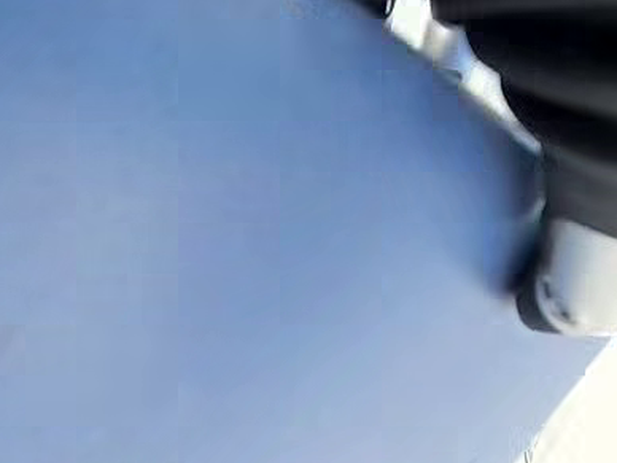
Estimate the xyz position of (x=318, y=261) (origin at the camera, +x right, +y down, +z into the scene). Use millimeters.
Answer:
(2, 5, 80)

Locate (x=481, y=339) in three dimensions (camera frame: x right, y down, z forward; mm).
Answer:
(40, 25, 118)

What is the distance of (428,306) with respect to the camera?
10.2 centimetres

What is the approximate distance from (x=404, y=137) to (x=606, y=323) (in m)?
0.054

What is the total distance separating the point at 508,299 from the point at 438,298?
27mm

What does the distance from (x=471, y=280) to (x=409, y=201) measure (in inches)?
1.24

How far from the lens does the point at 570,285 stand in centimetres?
9.3

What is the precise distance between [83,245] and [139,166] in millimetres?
12

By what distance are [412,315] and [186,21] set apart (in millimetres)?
69

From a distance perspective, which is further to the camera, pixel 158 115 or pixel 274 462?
pixel 274 462

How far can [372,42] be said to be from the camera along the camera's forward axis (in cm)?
7.1

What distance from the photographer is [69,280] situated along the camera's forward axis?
0.060m

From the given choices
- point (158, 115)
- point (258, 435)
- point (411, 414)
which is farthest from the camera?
point (411, 414)

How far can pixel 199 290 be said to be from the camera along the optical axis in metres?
0.070

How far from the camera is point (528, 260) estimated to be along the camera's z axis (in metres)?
0.117

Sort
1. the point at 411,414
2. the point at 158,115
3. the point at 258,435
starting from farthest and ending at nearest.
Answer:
the point at 411,414 → the point at 258,435 → the point at 158,115

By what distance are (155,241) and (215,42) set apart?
0.085 feet

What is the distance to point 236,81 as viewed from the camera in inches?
2.45

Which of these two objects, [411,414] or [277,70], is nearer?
[277,70]

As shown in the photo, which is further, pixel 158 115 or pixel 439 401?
pixel 439 401

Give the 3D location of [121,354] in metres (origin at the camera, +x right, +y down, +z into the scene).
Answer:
(-0.025, 0.017, 0.067)

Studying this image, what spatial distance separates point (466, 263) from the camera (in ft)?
0.341

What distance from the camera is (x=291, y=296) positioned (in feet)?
0.263
